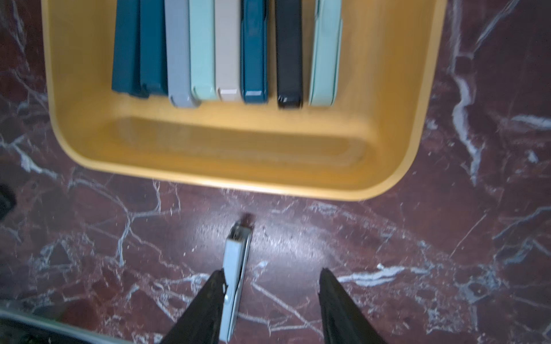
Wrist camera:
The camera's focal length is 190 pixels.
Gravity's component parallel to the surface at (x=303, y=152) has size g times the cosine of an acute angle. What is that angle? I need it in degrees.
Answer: 86°.
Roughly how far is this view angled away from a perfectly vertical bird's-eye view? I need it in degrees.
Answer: 10°.
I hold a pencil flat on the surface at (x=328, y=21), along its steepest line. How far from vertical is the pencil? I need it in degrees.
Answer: 87°.
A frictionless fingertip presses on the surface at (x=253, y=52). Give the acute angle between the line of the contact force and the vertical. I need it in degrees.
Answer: 1°.
